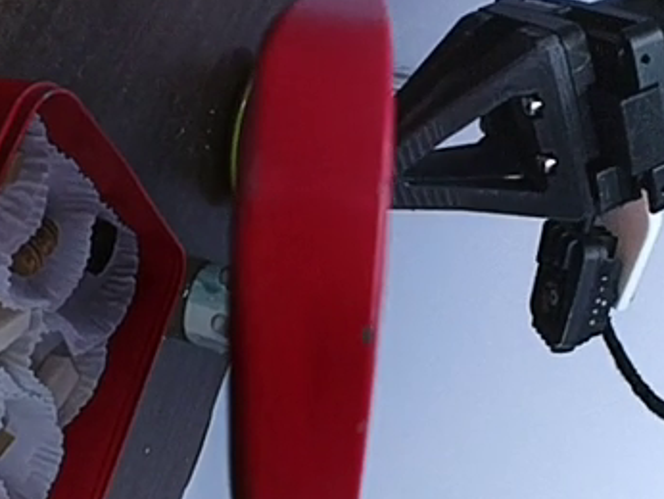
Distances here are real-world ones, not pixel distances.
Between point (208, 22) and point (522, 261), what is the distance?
0.465m

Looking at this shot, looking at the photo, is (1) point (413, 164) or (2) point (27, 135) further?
(2) point (27, 135)

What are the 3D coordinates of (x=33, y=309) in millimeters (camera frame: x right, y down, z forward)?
(-146, 29, 296)

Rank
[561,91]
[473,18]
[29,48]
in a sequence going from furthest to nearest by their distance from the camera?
[29,48] → [473,18] → [561,91]

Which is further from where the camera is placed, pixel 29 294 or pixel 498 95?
pixel 29 294

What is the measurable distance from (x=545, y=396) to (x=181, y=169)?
1.510 ft

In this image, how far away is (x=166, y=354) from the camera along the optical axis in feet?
1.706

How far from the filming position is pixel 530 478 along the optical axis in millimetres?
644

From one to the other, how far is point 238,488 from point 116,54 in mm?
349

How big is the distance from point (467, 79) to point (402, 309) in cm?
54.8

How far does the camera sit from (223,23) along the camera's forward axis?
48.6 cm

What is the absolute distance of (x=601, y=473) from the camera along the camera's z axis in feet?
2.099

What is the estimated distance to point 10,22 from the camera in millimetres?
261

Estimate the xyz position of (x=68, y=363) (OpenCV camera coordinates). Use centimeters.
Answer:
(-14.5, 6.2, 33.5)

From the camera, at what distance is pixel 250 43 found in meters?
0.547

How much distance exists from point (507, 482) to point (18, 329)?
535 millimetres

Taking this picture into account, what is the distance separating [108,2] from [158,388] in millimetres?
316

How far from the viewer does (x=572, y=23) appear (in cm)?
19.0

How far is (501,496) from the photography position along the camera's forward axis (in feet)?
2.096

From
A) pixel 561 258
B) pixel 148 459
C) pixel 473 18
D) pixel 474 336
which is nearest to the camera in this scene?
pixel 473 18

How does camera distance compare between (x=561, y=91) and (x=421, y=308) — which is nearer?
(x=561, y=91)

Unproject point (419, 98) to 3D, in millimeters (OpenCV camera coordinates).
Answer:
(30, -51, 215)

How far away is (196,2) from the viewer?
0.434 meters
